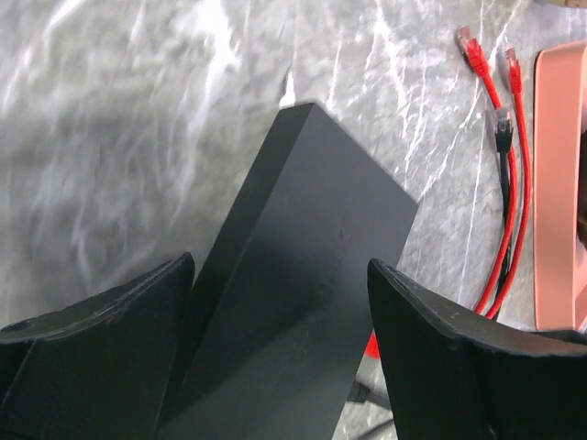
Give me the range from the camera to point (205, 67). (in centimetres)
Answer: Estimated at 15.0 centimetres.
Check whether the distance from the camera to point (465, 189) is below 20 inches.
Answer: Yes.
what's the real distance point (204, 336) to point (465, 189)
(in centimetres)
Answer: approx 25.4 centimetres
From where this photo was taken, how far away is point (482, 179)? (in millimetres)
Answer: 318 millimetres.
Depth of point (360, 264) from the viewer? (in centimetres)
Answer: Approximately 18.6 centimetres.
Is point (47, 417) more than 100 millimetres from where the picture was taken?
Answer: No.
